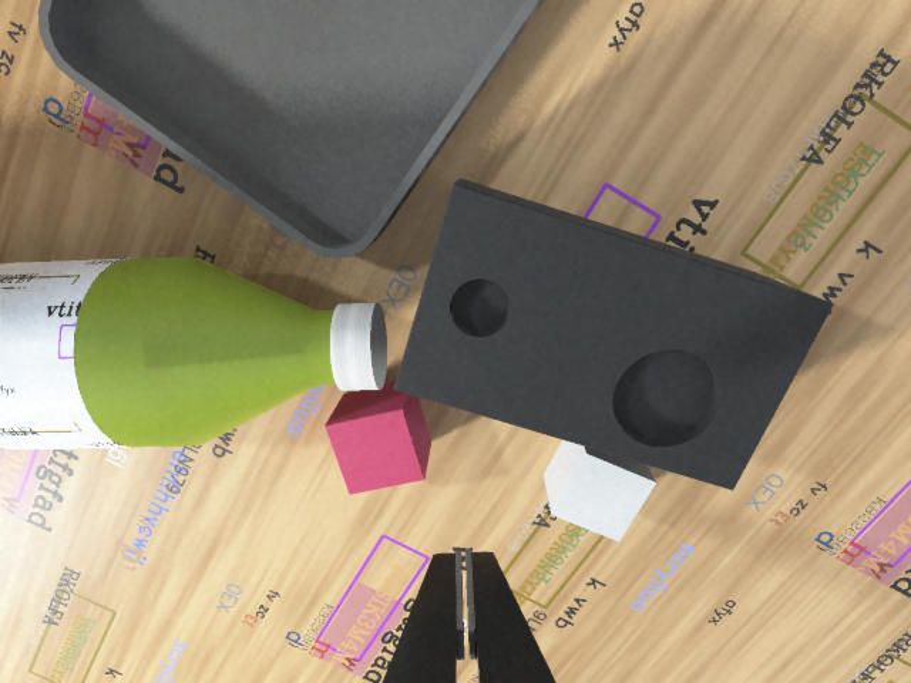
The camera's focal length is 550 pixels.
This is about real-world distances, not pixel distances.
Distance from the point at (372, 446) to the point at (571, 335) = 86mm
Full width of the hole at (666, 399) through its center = 33mm
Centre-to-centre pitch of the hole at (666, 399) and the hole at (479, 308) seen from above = 65mm
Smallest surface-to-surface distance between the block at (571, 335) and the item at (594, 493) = 12mm
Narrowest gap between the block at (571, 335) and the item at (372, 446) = 15mm
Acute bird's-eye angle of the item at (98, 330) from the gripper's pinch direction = 1°
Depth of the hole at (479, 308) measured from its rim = 6mm
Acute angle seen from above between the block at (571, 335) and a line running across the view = 17°
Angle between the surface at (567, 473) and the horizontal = 89°
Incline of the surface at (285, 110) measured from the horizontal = 0°
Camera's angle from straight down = 18°
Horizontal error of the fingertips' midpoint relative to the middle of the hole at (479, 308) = 61mm
